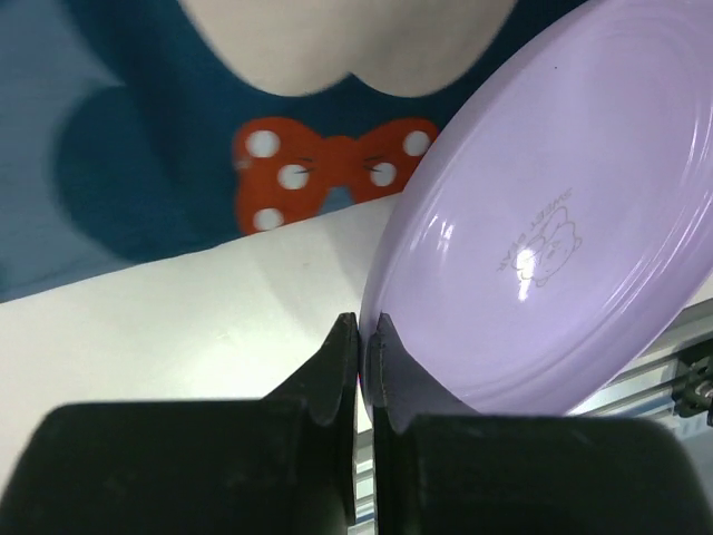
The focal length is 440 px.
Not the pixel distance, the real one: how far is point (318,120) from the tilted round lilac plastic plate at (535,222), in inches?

4 inches

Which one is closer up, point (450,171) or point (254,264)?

point (450,171)

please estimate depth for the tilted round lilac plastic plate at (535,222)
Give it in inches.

7 inches

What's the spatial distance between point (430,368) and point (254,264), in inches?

3 inches

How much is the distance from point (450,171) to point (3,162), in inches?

6 inches

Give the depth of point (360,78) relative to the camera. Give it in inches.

6 inches

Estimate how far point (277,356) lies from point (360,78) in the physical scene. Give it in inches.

5 inches

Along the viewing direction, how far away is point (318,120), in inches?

6 inches

